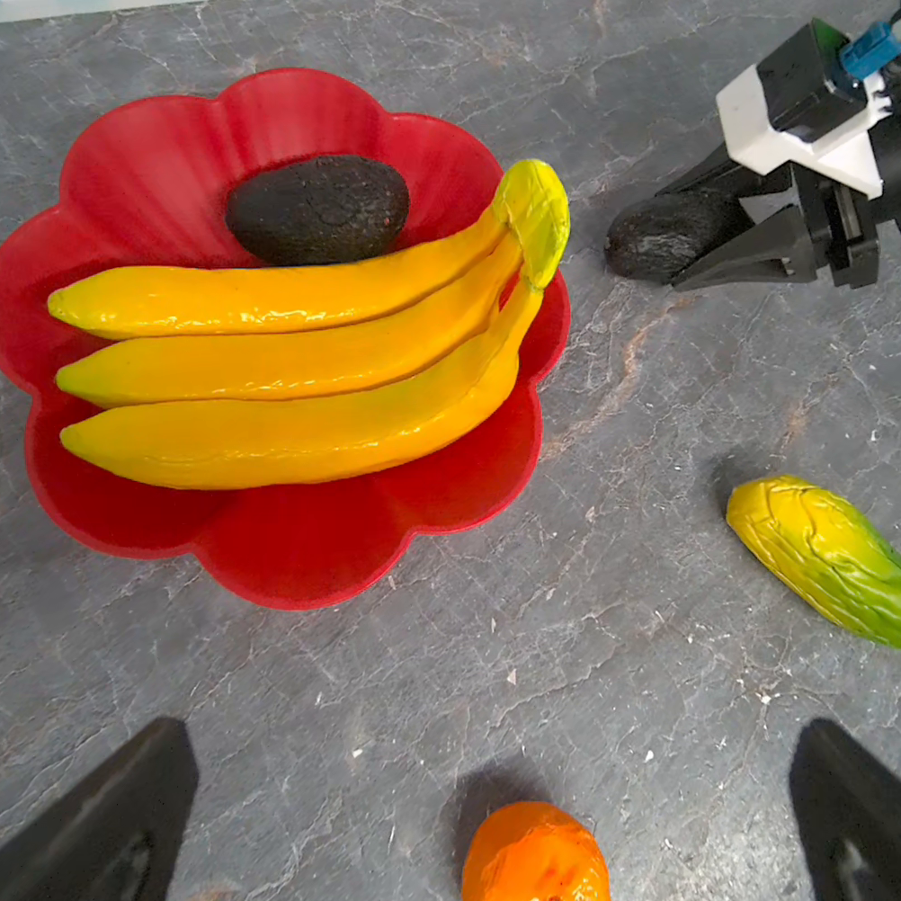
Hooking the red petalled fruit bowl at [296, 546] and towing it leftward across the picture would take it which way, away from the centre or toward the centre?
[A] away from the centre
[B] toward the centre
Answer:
[A] away from the centre
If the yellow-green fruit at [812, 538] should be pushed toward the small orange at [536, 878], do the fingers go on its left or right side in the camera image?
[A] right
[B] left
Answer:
[A] right
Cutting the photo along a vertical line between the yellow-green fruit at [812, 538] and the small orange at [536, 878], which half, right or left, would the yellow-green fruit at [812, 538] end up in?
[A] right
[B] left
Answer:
[A] right
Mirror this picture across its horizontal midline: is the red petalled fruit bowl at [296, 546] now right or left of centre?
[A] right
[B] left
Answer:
[B] left
